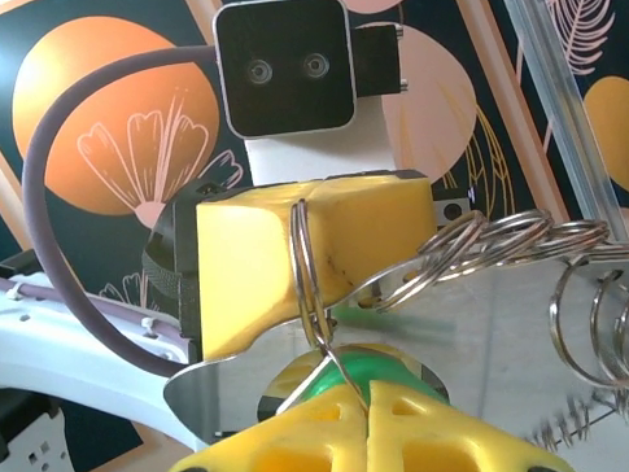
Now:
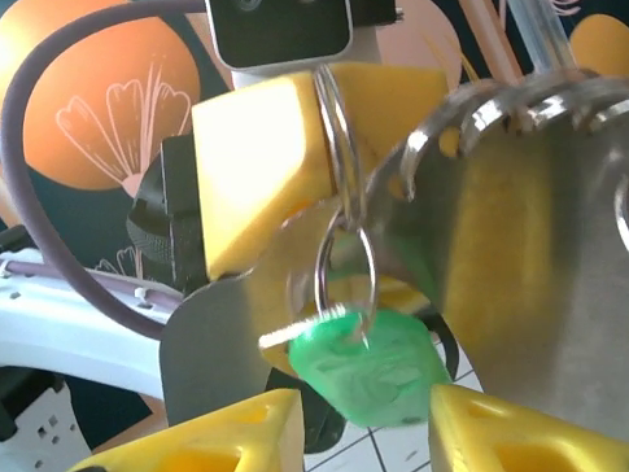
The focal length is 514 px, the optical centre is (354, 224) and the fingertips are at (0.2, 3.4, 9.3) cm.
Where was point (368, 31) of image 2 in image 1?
[374, 100]
